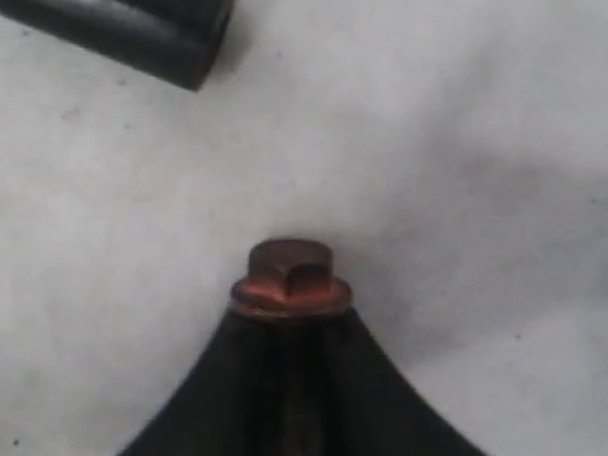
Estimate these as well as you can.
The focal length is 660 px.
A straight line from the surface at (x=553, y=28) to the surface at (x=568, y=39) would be 0.3cm long.
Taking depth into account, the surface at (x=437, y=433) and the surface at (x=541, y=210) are 5.6cm apart.
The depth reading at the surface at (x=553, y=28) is 11.4cm.
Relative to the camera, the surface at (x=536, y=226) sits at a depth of 12.0cm.
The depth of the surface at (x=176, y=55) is 10.3cm.
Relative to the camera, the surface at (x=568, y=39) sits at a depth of 11.4cm.
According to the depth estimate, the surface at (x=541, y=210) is 11.9cm from the camera.
